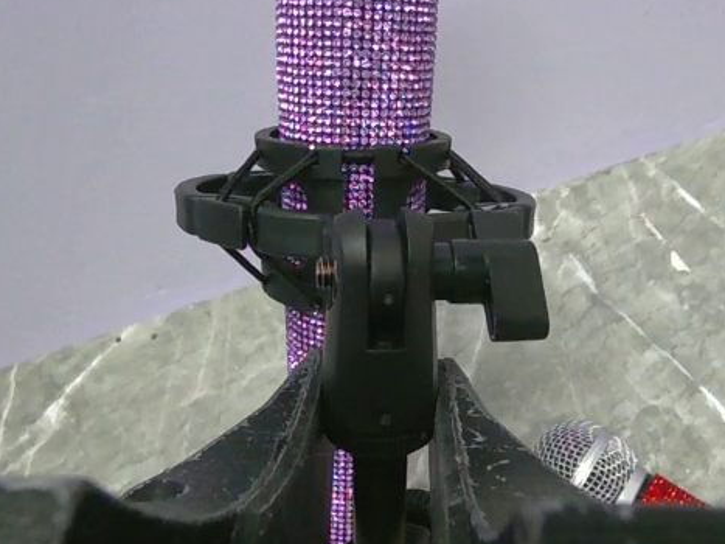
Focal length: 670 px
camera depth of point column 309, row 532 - 4.1 inches
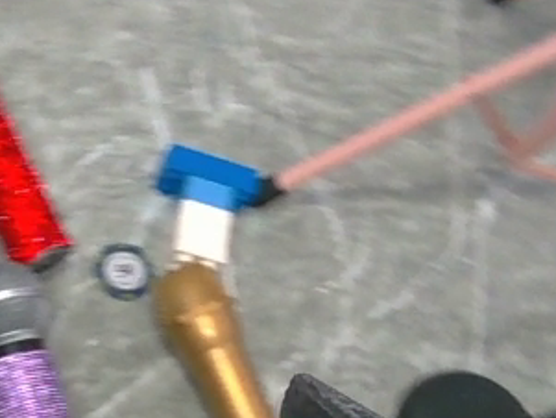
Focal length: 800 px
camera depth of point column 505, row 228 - 27.0 inches
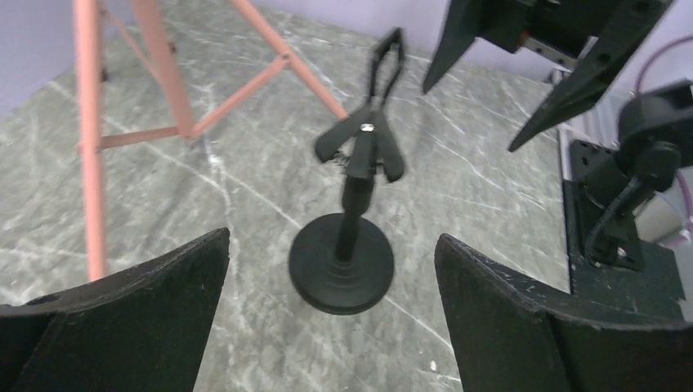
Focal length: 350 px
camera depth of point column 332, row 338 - 12.8 inches
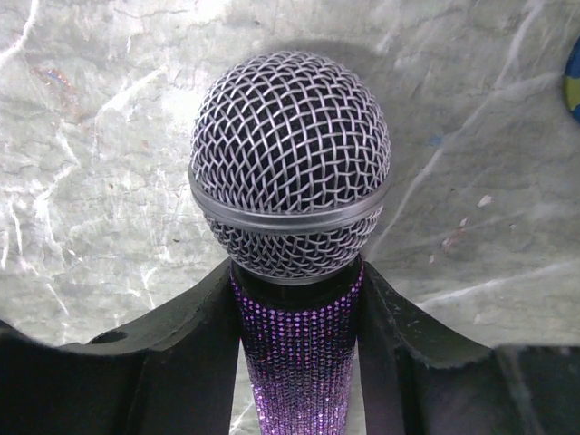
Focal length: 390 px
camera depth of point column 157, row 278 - 6.7 inches
